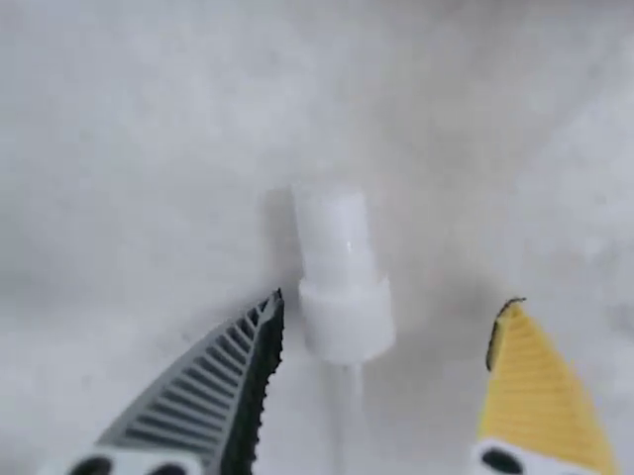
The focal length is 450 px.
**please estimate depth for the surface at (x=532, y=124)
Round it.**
~12 cm.

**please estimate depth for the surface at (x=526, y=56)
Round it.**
~11 cm.

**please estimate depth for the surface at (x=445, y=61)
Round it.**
~11 cm.

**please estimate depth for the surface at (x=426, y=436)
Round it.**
~14 cm.

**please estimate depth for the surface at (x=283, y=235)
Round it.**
~12 cm.

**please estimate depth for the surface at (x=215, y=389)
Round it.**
~9 cm.

